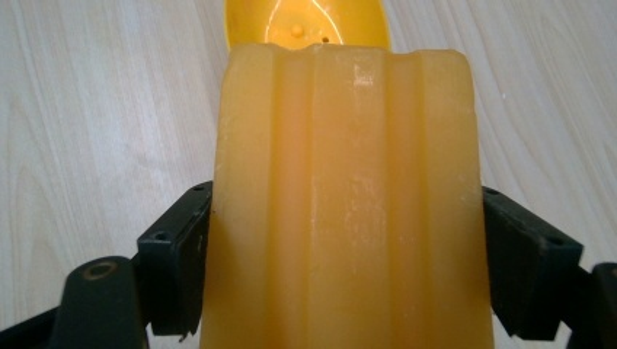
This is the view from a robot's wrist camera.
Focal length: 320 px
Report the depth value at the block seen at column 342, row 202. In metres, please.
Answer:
0.075 m
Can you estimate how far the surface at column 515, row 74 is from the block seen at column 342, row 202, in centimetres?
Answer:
21.0 cm
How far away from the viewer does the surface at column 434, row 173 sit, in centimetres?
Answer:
7.7 cm
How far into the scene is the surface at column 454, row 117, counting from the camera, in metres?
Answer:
0.080 m
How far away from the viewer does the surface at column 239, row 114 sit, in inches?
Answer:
3.1 in
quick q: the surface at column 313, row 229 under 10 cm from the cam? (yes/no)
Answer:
yes
